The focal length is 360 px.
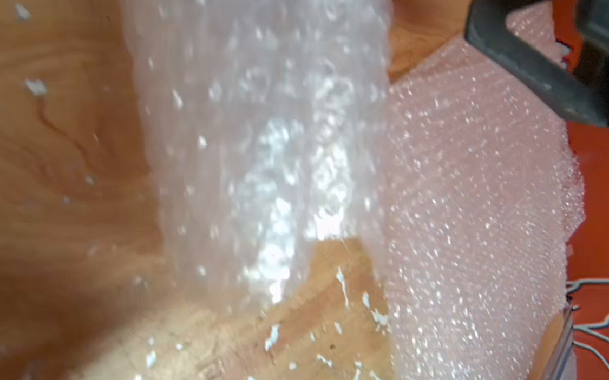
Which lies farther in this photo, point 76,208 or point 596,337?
point 596,337

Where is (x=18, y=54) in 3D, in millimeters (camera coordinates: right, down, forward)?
(-75, -34, 88)

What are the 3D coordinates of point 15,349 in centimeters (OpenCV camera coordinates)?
(-7.7, 4.0, 8.3)

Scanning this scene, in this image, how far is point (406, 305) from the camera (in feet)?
0.774

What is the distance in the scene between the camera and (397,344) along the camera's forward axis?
228mm

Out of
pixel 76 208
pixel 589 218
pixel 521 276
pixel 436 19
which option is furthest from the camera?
pixel 589 218

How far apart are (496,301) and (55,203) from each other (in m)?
0.361

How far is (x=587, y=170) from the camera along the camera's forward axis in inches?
24.13

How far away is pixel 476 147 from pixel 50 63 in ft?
0.979

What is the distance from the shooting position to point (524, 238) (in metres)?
0.414

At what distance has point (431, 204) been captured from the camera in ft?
0.846

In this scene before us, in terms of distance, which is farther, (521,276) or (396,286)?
(521,276)

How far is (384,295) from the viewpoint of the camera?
0.219 m

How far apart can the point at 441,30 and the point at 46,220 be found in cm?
27.2

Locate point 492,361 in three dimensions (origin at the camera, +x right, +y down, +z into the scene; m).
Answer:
(0.164, 0.145, 0.343)

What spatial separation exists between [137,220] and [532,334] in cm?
47.0

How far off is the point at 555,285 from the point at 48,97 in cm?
57.7

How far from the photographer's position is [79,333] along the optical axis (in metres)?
0.095

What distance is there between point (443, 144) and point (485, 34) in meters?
0.123

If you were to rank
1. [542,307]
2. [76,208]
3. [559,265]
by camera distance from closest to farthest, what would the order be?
1. [76,208]
2. [542,307]
3. [559,265]

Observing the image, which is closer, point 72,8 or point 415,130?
point 72,8

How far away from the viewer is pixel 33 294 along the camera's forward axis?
0.087 metres

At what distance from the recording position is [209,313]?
13.0cm
